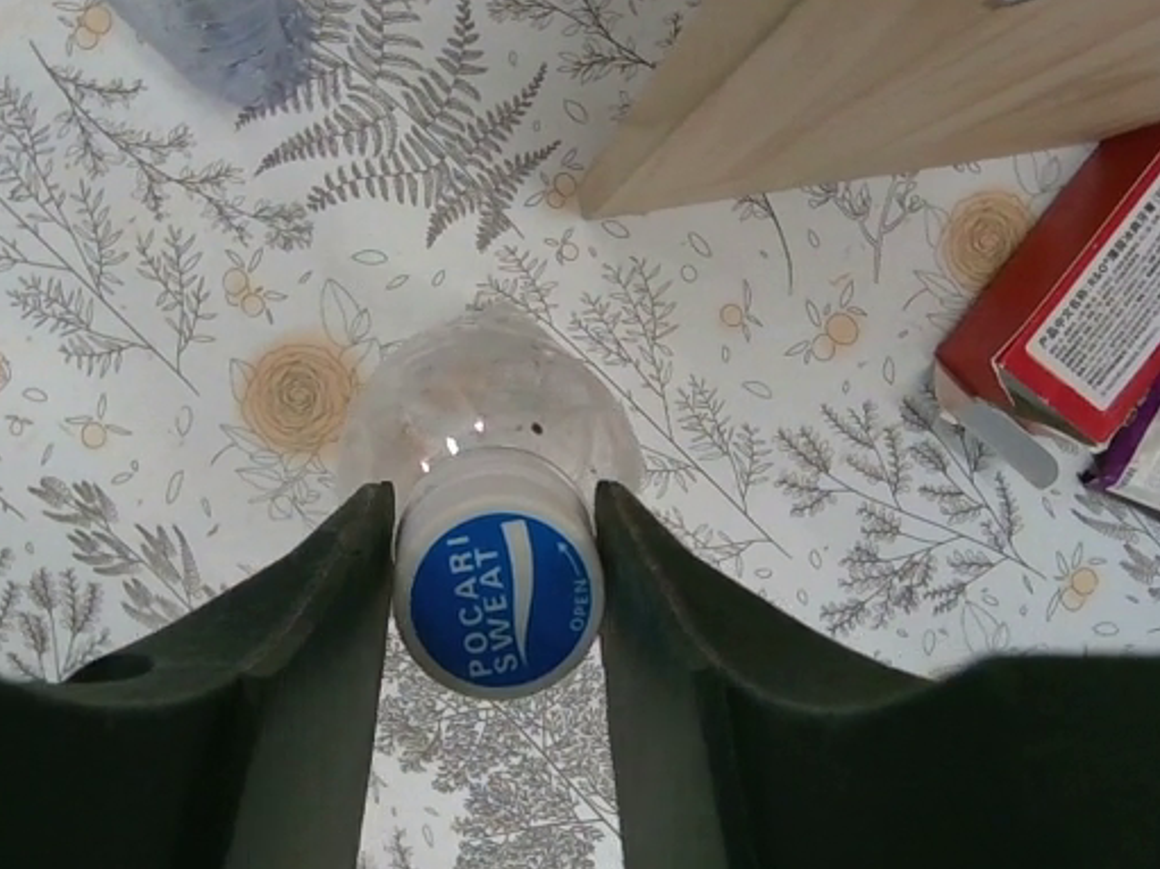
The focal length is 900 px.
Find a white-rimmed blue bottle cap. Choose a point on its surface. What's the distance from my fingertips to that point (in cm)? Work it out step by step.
Where the fingertips would meet: at (494, 503), depth: about 14.9 cm
White-rimmed blue bottle cap: at (498, 572), depth: about 12.4 cm
Ahead = object depth - fingertip depth = 12.4 - 14.9 = -2.5 cm
Right of the fingertips: about 0.1 cm
Down from the fingertips: about 0.6 cm
Total distance = sqrt(ahead^2 + right^2 + down^2) = sqrt((-2.5)^2 + 0.1^2 + 0.6^2) = 2.6 cm
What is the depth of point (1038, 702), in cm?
3.3
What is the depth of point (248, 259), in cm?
32.3
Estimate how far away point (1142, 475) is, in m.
0.32
